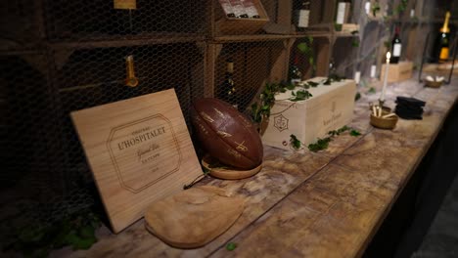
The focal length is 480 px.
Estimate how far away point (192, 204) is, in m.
1.123
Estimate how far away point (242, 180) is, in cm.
128.6
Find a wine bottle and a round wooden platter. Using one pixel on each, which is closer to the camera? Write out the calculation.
Wine bottle: pixel (444, 39), depth ≈ 333.1 cm
Round wooden platter: pixel (226, 170), depth ≈ 128.9 cm
Comparison: 128.9 < 333.1
Closer to the camera: round wooden platter
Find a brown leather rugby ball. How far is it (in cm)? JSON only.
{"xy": [226, 133], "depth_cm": 124.8}
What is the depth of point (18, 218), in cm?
108.2
